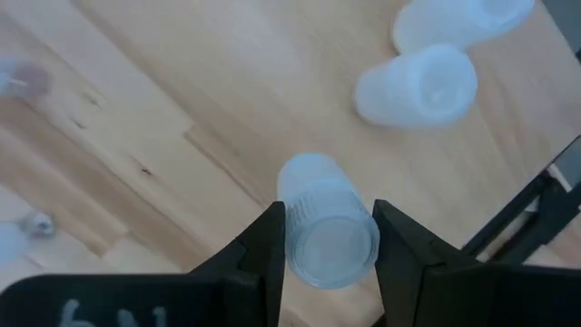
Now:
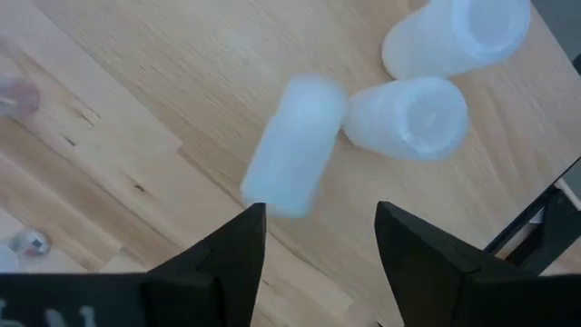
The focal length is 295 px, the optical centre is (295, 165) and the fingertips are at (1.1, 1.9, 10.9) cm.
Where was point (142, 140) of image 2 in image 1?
[150, 124]
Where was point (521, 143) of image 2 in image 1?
[522, 123]
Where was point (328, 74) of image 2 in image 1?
[340, 52]
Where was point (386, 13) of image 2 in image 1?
out of view
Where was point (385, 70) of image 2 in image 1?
[394, 49]
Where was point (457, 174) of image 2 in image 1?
[461, 151]
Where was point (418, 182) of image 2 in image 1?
[424, 157]
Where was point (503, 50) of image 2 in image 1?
[510, 21]
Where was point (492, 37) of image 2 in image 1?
[501, 10]
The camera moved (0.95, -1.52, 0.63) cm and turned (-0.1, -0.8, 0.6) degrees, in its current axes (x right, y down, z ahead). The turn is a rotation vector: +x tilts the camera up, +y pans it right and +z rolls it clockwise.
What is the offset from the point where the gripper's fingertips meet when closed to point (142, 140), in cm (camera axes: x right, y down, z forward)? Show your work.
Same point in image 1: (150, 124)
Lens distortion: small
With the camera's turn undone = (150, 124) rotated by (0.1, 0.8, -0.6) degrees = (155, 125)
Shift in y = 125 − 140 = -15 px
Pixels from centre = 125 − 165 = -40 px
Depth = (focal length × move down − pixels from centre × move ahead) / shift = (295 × (-1.52) − (-40) × 0.63) / (-15) = (-448.4 − (-25.2)) / (-15) = -423.2 / (-15) = 28.2 cm
Right of the camera ≈ -14.8 cm
Down from the camera ≈ -2.4 cm
Offset = (right, down, depth) − fingertips = (-14.8, -2.4, 28.2) − (1.1, 1.9, 10.9) = (-15.9, -4.3, 17.3) cm
Would the fingertips close on that exact spot? no
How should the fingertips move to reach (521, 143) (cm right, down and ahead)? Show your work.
Same point in image 1: (522, 123)
Lens distortion: small
With the camera's turn undone = (522, 123) rotated by (0.1, 0.8, -0.6) degrees = (528, 120)
Shift in y = 120 − 143 = -23 px
Pixels from centre = 120 − 165 = -45 px
Depth = (focal length × move down − pixels from centre × move ahead) / shift = (295 × (-1.52) − (-45) × 0.63) / (-23) = (-448.4 − (-28.35)) / (-23) = -420.05 / (-23) = 18.3 cm
Right of the camera ≈ 14.2 cm
Down from the camera ≈ -1.4 cm
Offset = (right, down, depth) − fingertips = (14.2, -1.4, 18.3) − (1.1, 1.9, 10.9) = (13.1, -3.3, 7.4) cm
Would the fingertips close on that exact spot? no
